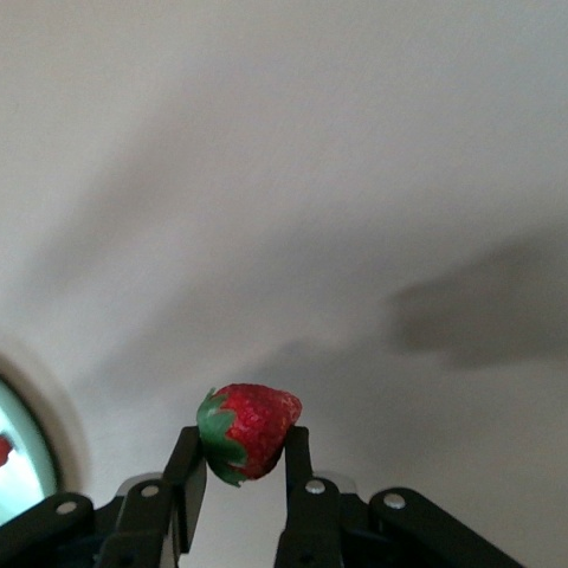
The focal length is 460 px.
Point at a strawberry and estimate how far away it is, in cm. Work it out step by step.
Position in the image: (244, 420)
Opposite edges: (217, 476), (261, 386)
Apparent size = √((261 - 217)² + (476 - 386)²) = 100 px
True size ≈ 3.2 cm
Distance = focal length × true size / apparent size = 460 × 3.2 / 100 = 14.7 cm
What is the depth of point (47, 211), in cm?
29.9
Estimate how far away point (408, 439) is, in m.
0.220
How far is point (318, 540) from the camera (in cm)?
9.0
